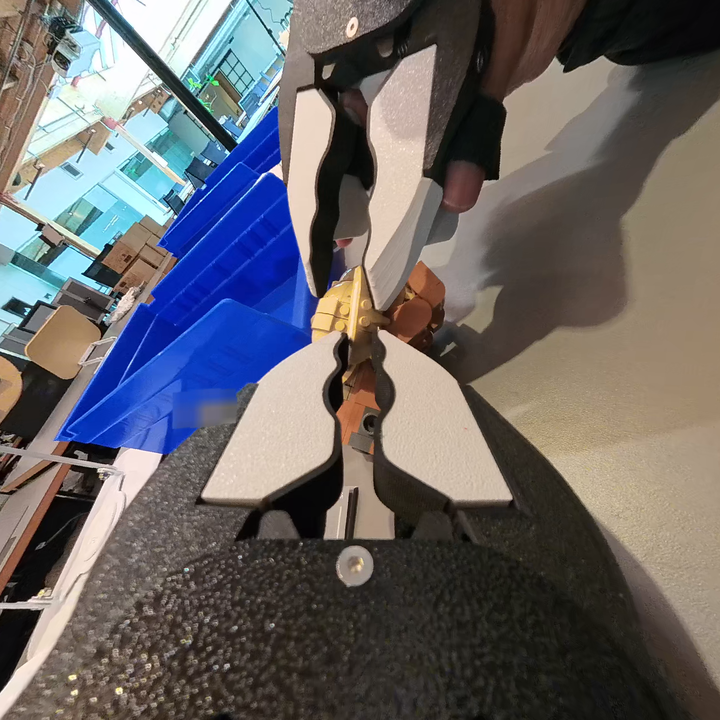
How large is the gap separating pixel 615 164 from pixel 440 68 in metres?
0.157

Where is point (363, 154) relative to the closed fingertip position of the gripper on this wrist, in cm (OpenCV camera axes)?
(0.3, -9.9, 1.9)

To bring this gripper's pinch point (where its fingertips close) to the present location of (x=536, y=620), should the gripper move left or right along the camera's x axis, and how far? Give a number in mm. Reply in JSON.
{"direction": "right", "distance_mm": 26}

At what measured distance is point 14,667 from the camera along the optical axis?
3.727 feet

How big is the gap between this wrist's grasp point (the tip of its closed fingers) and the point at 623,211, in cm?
16.5

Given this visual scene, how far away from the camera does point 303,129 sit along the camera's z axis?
5.56 inches

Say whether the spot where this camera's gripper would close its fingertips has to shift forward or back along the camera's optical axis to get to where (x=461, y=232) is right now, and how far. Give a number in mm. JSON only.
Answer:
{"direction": "forward", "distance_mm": 99}

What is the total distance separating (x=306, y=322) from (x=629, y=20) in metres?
0.242

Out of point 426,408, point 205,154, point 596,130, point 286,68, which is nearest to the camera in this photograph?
point 426,408

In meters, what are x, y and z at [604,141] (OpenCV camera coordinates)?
(0.161, -0.144, 0.199)

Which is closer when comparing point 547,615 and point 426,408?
point 547,615

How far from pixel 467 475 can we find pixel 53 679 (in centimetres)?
7.3

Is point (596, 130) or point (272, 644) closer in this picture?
point (272, 644)

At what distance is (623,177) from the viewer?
0.583 ft

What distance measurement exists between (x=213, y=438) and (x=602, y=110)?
31.9 centimetres

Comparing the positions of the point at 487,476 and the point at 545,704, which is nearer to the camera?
the point at 545,704

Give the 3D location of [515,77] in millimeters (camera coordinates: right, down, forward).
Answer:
(72, -131, 139)

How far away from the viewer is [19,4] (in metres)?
3.727

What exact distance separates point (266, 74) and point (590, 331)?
6904 mm

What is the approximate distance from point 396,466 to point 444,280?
18.7 centimetres

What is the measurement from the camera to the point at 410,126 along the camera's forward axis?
0.361ft

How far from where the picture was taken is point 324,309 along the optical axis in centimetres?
14.8

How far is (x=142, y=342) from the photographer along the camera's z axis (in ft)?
1.339

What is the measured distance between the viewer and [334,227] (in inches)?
6.14

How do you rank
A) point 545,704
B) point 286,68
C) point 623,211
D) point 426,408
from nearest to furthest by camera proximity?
1. point 545,704
2. point 426,408
3. point 286,68
4. point 623,211

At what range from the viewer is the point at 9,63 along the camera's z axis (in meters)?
4.107

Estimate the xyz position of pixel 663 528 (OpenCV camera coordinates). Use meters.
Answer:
(0.102, 0.057, 0.102)
